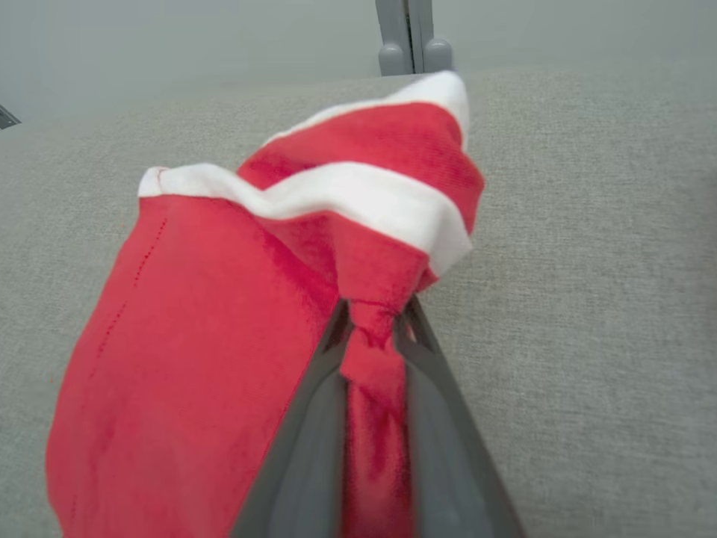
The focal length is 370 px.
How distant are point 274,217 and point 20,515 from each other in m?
0.218

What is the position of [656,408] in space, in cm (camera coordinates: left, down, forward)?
(-11.3, 5.3, 13.6)

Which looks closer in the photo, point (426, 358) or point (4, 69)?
point (426, 358)

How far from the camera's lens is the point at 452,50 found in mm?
525

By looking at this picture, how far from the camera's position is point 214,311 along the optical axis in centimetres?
11.9

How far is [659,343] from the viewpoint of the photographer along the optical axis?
146 millimetres

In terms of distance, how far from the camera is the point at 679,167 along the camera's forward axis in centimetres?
18.6

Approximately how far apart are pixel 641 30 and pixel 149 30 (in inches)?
28.73

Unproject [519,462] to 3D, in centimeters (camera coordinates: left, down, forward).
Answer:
(-6.1, 7.4, 13.8)

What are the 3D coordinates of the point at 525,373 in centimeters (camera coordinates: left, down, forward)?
(-7.0, 4.4, 15.2)

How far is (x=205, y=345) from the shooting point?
11.6 centimetres

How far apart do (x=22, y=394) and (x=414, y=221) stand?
0.260m

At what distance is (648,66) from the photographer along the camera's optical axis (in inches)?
9.31

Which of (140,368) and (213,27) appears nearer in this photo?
(140,368)

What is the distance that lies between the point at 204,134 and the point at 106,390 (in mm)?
242

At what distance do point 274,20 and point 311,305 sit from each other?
1.940 ft

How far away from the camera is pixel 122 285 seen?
0.134m

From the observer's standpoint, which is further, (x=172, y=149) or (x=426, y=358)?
(x=172, y=149)

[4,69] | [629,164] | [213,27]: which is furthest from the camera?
[4,69]

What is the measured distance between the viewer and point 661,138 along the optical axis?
198mm

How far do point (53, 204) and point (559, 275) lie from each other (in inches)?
14.71

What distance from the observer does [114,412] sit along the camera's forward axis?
0.120 m

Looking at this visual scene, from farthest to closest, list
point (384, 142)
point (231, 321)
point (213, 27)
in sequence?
1. point (213, 27)
2. point (231, 321)
3. point (384, 142)
